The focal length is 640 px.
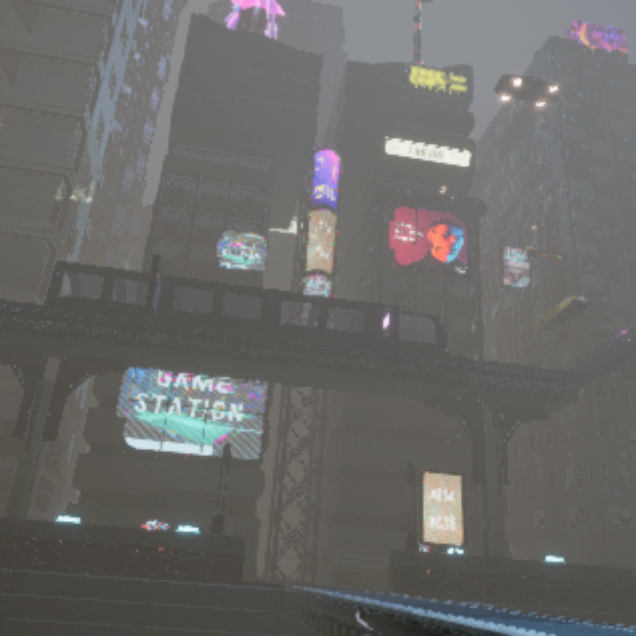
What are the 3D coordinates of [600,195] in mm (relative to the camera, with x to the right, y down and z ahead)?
(25556, -11217, 57290)

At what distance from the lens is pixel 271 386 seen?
45.3m

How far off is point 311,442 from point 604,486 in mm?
21028

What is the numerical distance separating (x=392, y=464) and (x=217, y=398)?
12837mm

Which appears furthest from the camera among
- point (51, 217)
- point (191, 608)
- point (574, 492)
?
point (51, 217)

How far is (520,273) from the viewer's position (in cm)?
6181

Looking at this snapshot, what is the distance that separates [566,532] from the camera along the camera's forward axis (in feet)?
161

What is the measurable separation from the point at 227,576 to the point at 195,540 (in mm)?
2297

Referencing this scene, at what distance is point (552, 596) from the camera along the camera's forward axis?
111ft

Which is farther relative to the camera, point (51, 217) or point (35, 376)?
point (51, 217)

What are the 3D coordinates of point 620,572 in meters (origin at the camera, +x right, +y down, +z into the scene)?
(16.20, 13.49, 35.07)

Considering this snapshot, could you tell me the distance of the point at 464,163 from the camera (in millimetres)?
54717

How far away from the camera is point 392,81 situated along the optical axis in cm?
5685

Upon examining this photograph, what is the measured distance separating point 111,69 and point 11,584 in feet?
164

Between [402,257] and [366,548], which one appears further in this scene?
[402,257]

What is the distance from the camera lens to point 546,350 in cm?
5427

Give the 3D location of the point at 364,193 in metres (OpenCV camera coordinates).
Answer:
(4.14, -11.30, 56.89)

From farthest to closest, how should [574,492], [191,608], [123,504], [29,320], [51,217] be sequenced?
[51,217], [574,492], [123,504], [29,320], [191,608]

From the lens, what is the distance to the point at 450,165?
5424 centimetres

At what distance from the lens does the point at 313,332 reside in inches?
1434

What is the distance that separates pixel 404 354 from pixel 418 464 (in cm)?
1188

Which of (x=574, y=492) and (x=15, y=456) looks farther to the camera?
(x=574, y=492)

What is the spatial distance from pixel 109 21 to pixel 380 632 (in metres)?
60.0
